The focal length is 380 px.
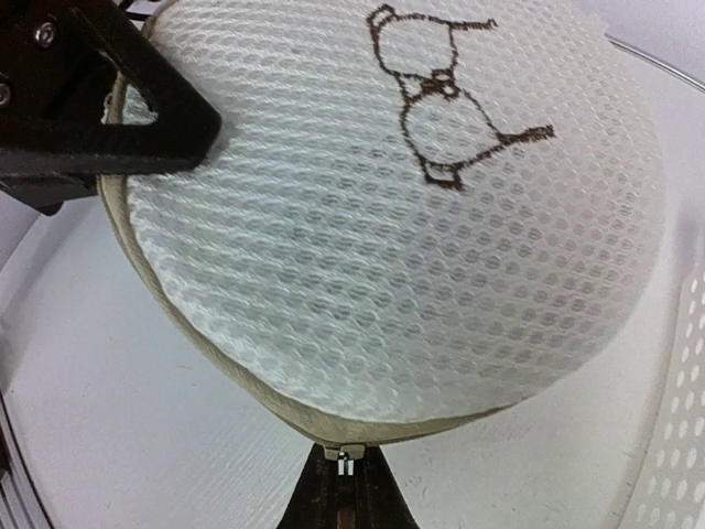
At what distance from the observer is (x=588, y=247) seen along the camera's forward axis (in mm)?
79

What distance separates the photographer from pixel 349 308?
0.258 feet

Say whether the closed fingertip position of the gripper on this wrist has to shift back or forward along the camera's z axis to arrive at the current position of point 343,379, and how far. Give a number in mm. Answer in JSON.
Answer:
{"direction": "back", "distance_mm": 17}

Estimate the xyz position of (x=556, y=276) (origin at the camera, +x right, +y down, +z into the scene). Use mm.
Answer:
(49, 2, 78)

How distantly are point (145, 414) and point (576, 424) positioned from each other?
281 millimetres

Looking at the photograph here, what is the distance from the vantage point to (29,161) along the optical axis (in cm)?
6.8

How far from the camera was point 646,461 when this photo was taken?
0.144m

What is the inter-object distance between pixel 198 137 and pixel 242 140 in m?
0.011

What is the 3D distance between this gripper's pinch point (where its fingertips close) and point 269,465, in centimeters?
13.6

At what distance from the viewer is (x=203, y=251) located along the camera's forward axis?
0.080 metres

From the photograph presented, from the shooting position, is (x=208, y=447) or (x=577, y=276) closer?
(x=577, y=276)

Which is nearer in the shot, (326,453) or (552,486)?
(326,453)

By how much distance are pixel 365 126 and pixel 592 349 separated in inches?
2.96

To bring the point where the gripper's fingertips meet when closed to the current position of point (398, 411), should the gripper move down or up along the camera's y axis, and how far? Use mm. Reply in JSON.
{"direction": "up", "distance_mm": 21}

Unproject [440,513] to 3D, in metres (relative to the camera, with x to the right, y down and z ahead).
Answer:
(0.051, 0.133, 0.170)

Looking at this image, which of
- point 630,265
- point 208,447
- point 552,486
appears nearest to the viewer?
point 630,265

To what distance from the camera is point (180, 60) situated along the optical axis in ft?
0.276

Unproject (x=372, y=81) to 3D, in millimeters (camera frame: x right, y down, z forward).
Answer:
(7, -44, 83)

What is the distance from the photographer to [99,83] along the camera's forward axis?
99 millimetres

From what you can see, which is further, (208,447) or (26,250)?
(26,250)

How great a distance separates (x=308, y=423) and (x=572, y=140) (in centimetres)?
9.6

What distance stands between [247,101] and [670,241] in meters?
0.273

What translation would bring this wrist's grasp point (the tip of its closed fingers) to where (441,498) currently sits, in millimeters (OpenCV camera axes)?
(51, 74, 79)

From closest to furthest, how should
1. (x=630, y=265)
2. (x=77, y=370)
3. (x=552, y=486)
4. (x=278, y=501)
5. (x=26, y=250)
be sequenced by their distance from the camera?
(x=630, y=265), (x=552, y=486), (x=278, y=501), (x=77, y=370), (x=26, y=250)

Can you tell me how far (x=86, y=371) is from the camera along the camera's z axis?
0.869 feet

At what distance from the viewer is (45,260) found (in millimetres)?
347

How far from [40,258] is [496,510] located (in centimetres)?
50.5
